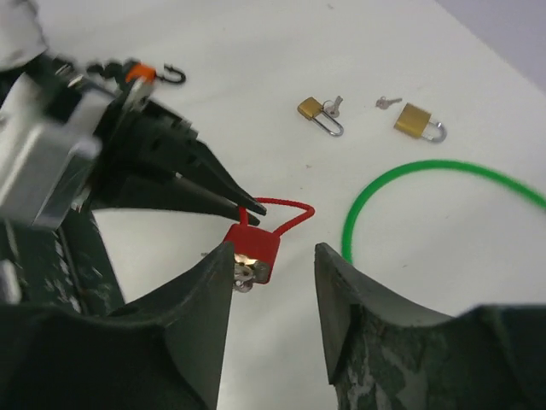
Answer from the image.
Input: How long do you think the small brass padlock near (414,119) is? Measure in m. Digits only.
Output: 0.074
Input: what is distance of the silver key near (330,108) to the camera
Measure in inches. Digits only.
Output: 18.9
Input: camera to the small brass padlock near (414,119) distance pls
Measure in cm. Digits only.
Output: 47.5
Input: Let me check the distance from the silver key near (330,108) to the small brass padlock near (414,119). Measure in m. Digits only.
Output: 0.120
